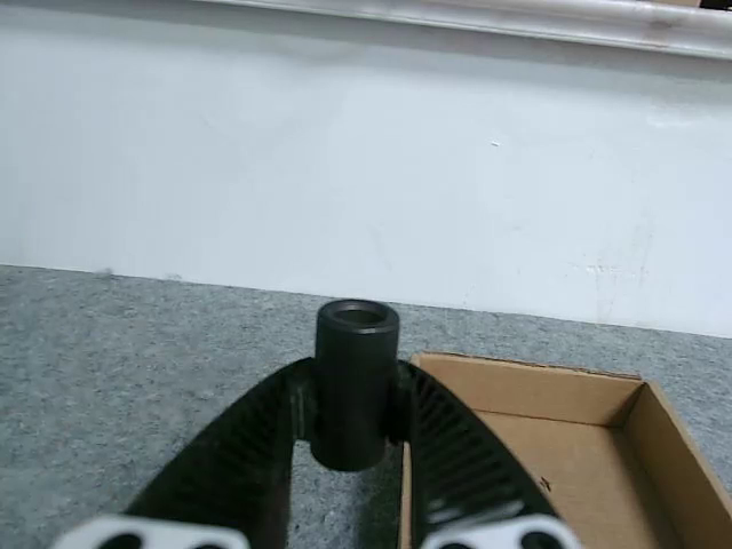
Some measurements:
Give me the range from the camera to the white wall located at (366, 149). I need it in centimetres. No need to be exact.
~43cm
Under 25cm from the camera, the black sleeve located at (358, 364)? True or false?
true
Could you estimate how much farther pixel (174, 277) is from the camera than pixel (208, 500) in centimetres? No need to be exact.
~40cm
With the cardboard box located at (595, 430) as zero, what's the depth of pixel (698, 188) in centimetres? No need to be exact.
~10cm
